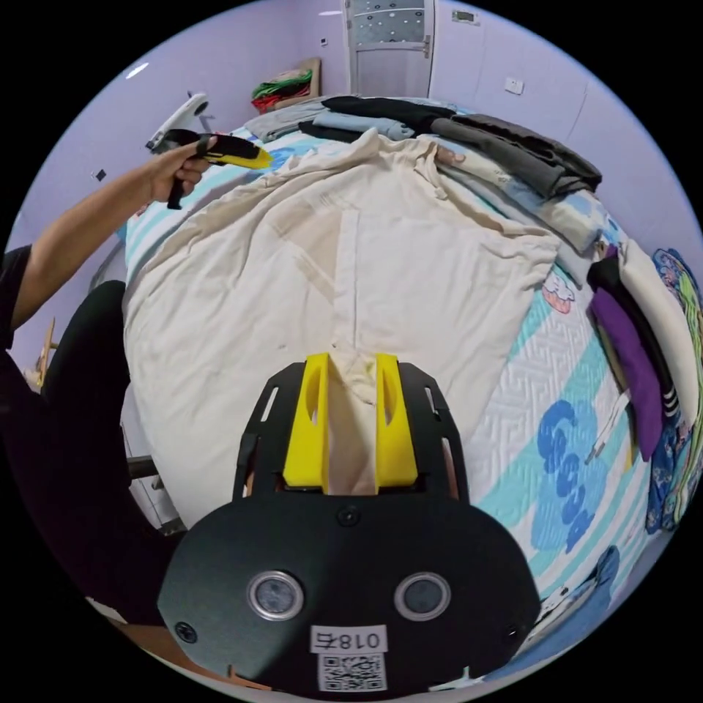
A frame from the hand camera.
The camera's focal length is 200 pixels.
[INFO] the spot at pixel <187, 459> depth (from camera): 15 cm
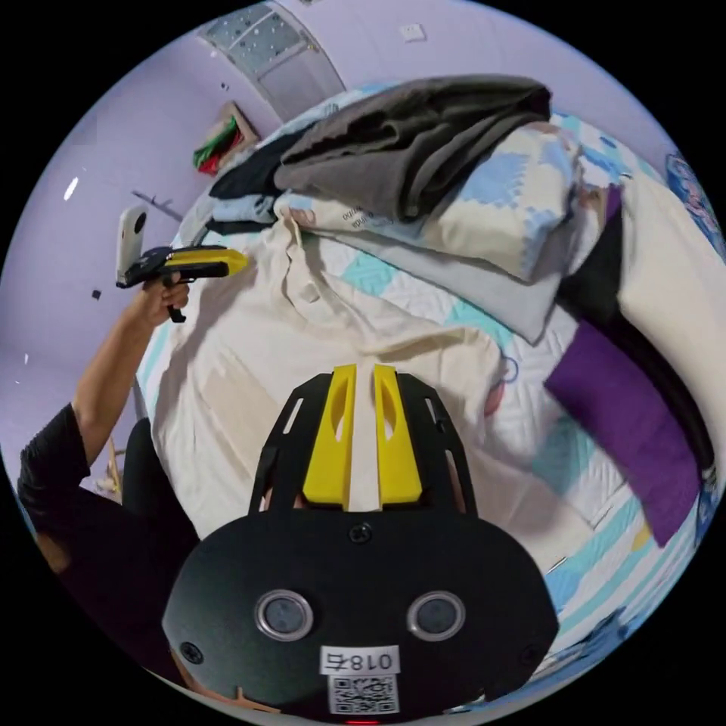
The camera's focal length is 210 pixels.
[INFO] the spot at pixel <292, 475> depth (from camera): 6 cm
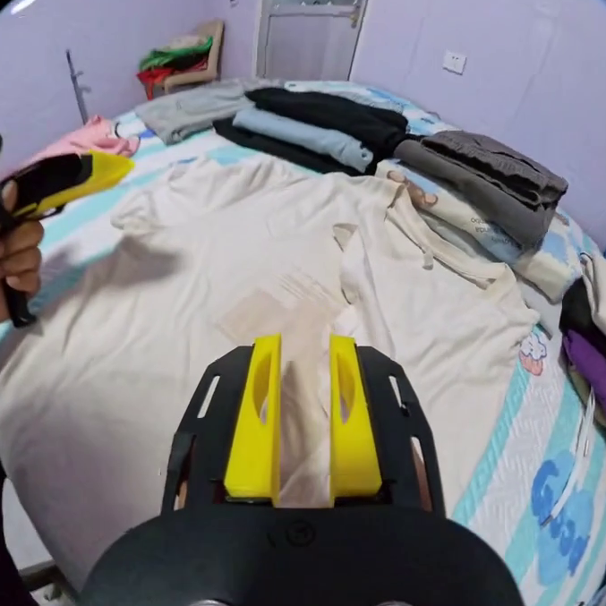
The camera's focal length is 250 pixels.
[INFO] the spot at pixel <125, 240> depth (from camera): 23 cm
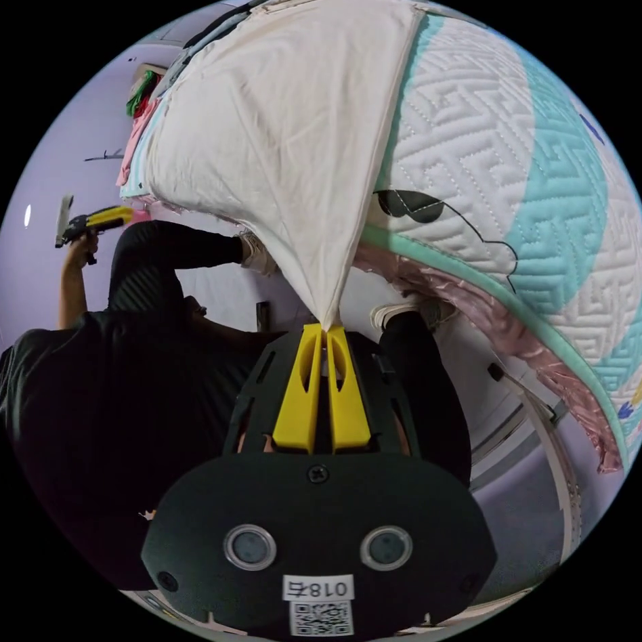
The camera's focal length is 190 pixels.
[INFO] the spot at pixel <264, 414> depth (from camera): 6 cm
